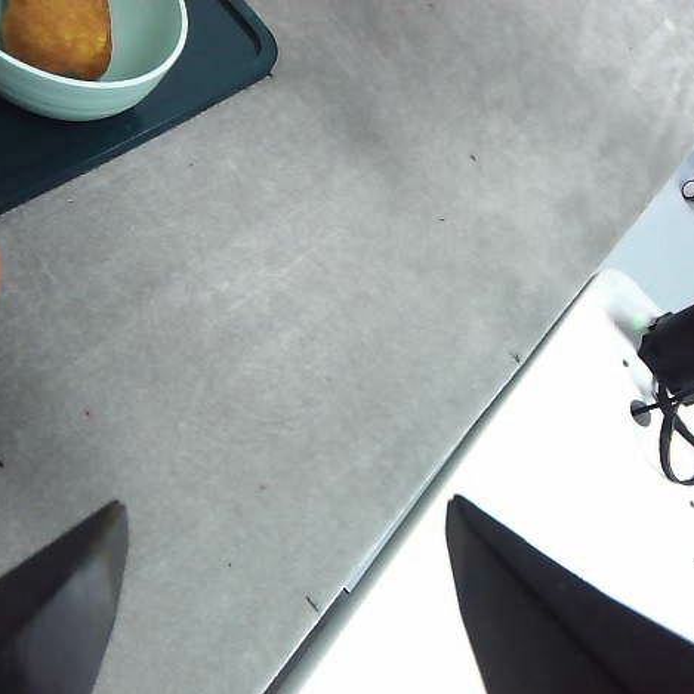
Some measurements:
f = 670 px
In the image, the sideways direction toward the glossy black tray at pixel 3,154 for the gripper is left.
To be horizontally centred in the photo, the bowl at pixel 148,28 would need to move right.
The way the glossy black tray at pixel 3,154 must go, vertically in the frame, to land at the bowl at pixel 148,28 is up.
